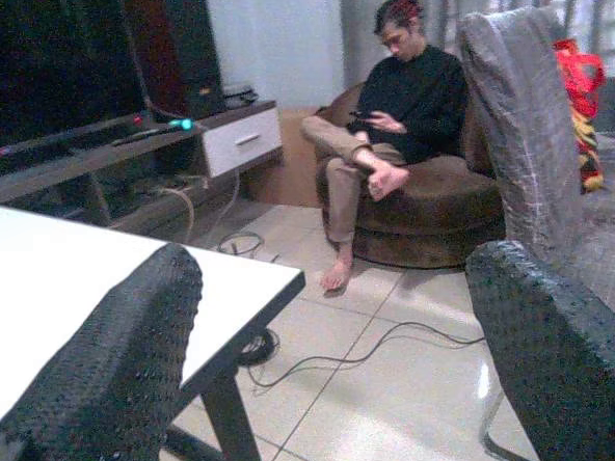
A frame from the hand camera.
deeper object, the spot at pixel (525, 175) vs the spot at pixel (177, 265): The spot at pixel (525, 175).
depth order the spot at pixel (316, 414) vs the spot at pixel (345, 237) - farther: The spot at pixel (345, 237).
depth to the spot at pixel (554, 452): 7.2 cm.
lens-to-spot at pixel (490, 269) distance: 9.1 cm.
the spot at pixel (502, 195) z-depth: 69.5 cm.
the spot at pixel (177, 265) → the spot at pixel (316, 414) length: 103.6 cm.
